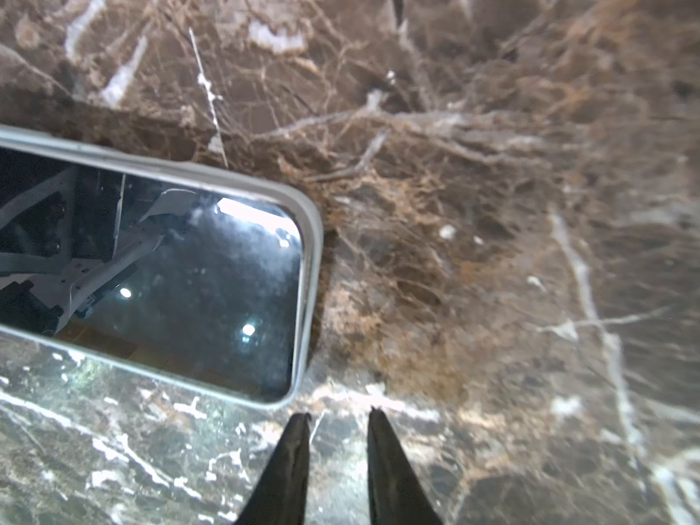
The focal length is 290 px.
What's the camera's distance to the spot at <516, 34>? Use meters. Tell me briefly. The distance between the lens and the spot at <516, 34> is 0.071 m.
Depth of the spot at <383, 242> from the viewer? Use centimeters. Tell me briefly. The camera sees the spot at <383, 242> at a depth of 9.0 cm.
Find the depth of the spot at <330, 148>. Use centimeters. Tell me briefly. From the lens, the spot at <330, 148> is about 8.4 cm away.
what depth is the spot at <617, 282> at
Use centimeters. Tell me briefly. The distance between the lens and the spot at <617, 282> is 8.5 cm.
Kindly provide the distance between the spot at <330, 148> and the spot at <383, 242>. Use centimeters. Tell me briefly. From the spot at <330, 148> to the spot at <383, 242> it is 3.0 cm.
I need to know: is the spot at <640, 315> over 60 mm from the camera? yep
